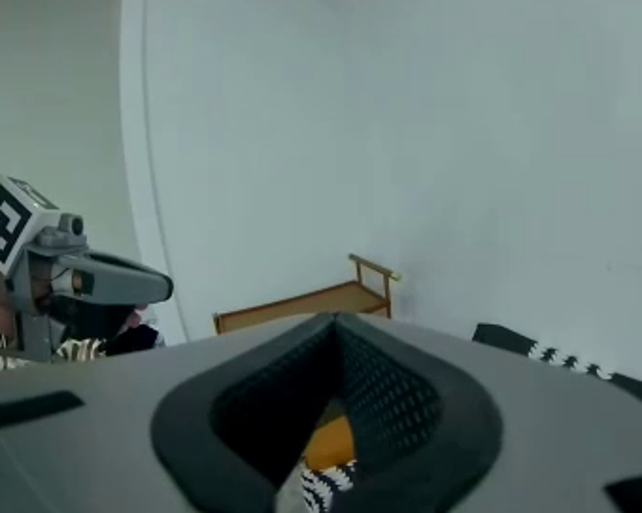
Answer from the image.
| camera proximity the point at (473, 6) vs the point at (221, 270) | the point at (473, 6) |
| camera-to-point at (316, 263) distance | 140.9 centimetres |
| closer to viewer the point at (367, 370) vs the point at (576, 87) | the point at (367, 370) |
| distant one of the point at (403, 272), the point at (282, 361) | the point at (403, 272) |
| the point at (473, 6) ↔ the point at (282, 361) distance | 105.1 centimetres |
| real distance the point at (221, 270) to the point at (316, 263) | 44.0 centimetres |
| Euclidean the point at (367, 370)–the point at (576, 87) | 81.8 centimetres |
